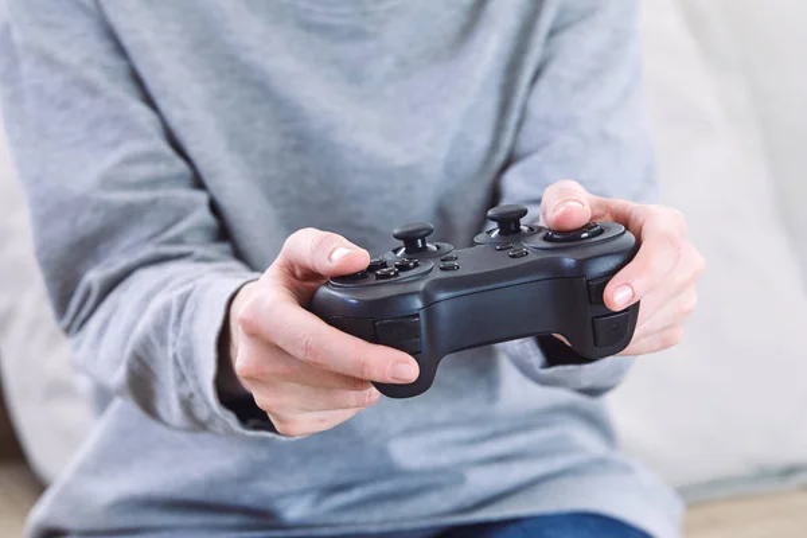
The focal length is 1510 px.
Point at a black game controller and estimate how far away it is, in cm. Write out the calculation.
Position in the image: (486, 292)
Opposite edges: (314, 311), (634, 254)
Size in the image = sqrt((634 - 314)**2 + (311 - 254)**2) = 325 px
Physical size ~ 15.2 cm
Distance = focal length * physical size / size in the image = 1510 * 15.2 / 325 = 70.6 cm
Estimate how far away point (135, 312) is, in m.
0.847
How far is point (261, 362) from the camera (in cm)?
72.6
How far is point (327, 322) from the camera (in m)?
0.691
